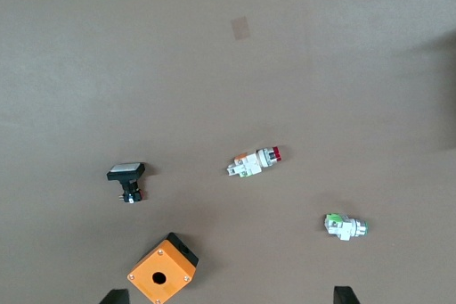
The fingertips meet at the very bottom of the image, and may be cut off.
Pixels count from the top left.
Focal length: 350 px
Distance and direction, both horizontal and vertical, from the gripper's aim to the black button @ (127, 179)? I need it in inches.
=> That's 7.4 inches left and 0.3 inches up.
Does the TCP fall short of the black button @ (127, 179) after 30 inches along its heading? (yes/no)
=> no
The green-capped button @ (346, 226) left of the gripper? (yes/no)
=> no
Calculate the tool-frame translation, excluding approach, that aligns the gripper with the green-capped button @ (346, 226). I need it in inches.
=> The gripper should go 6.0 inches right and 2.7 inches down.
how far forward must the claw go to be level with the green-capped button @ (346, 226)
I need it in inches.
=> About 14.7 inches along the axis.
